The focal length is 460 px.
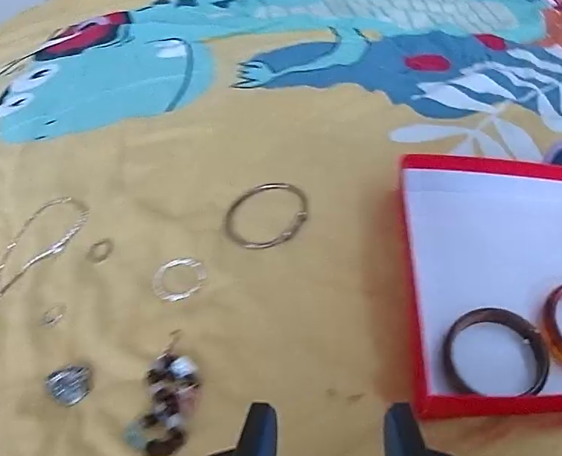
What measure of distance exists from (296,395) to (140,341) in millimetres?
117

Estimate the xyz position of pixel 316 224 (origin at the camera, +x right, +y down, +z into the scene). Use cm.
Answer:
(2.8, -0.3, 36.4)

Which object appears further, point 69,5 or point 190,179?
point 69,5

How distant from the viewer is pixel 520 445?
222 millimetres

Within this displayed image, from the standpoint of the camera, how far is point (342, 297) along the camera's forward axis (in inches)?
12.32

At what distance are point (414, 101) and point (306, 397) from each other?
34.2 centimetres

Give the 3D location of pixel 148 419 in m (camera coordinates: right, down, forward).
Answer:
(-0.084, 0.115, 0.256)

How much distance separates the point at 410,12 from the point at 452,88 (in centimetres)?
27.5

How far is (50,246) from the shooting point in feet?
1.240

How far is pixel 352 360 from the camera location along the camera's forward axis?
276 millimetres

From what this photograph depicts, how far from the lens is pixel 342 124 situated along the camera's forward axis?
450mm

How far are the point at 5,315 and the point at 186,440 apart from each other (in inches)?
7.92

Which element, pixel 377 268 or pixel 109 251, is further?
pixel 109 251

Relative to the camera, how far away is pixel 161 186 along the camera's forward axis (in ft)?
1.350

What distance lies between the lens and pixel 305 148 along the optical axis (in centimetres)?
43.0

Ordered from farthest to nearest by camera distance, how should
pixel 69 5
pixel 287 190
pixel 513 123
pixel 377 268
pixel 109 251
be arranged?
pixel 69 5
pixel 513 123
pixel 287 190
pixel 109 251
pixel 377 268

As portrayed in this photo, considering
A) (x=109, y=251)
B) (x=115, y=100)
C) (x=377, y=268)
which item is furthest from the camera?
(x=115, y=100)

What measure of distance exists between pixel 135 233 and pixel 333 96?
0.256m

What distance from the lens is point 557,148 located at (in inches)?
15.95

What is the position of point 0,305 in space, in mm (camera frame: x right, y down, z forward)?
(-244, 56, 338)

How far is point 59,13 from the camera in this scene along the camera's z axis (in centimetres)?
91.4

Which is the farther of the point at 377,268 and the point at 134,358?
the point at 377,268

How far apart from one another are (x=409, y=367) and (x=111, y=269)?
239mm
